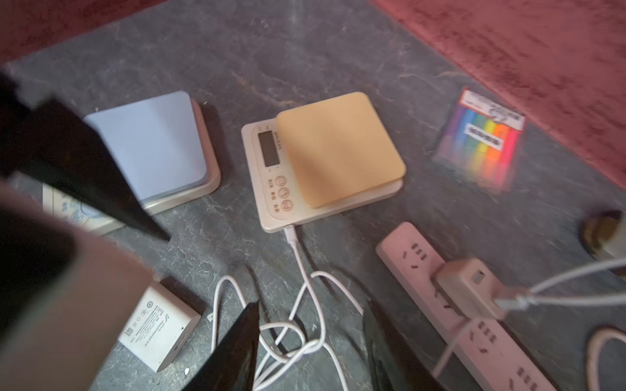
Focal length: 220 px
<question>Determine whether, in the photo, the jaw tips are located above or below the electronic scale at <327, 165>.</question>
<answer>Below</answer>
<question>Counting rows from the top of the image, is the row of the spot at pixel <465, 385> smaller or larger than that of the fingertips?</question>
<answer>Larger</answer>
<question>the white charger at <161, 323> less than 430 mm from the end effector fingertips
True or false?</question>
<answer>True</answer>
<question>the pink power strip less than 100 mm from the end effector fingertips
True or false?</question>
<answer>False</answer>
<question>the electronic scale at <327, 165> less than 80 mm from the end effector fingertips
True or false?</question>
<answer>False</answer>
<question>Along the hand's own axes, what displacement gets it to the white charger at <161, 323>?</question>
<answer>131 mm to the left, 96 mm down, 61 mm forward</answer>
